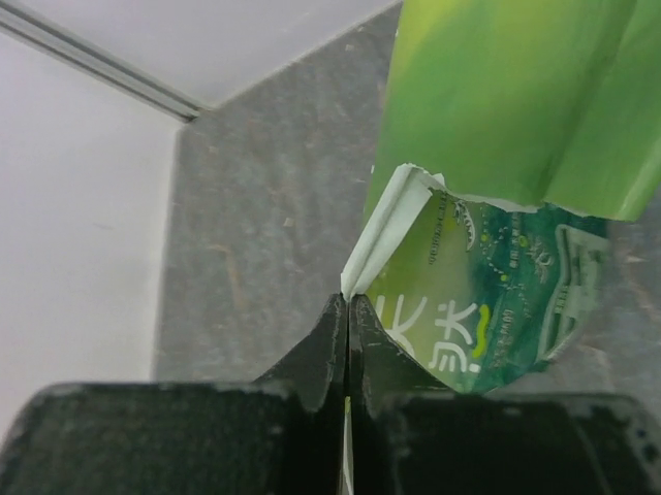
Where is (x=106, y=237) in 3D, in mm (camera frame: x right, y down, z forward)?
(-290, -13, 596)

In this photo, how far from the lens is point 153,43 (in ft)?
1.942

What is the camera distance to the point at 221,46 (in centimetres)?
60.3

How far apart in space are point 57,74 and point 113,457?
687 millimetres

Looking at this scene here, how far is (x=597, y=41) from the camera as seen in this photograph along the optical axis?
0.099m

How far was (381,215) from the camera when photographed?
13.5 cm

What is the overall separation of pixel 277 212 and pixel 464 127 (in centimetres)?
39.1

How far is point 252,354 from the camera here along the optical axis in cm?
47.9

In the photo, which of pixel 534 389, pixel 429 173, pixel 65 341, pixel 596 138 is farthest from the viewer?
pixel 65 341

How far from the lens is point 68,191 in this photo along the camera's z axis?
22.41 inches

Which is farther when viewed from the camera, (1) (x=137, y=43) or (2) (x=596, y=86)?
(1) (x=137, y=43)

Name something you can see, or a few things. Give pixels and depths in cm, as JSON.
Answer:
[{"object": "green printed bag", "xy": [521, 103], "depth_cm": 11.3}]

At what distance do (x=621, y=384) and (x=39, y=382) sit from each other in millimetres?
560

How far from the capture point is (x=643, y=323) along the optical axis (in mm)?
264

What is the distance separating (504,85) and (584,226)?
145 mm

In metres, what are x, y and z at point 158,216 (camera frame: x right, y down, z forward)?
(-0.247, -0.046, 0.657)

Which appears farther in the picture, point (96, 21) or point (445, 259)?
point (96, 21)

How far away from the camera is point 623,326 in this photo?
271 mm
